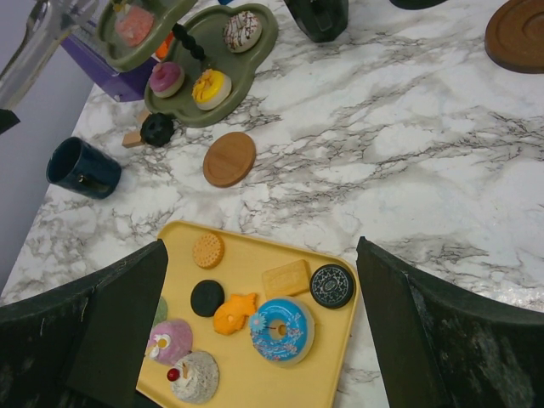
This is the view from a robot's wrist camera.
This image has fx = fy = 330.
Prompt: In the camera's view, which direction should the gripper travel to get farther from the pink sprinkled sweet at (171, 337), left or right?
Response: right

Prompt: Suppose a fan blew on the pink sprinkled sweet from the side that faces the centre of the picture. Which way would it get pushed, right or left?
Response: left

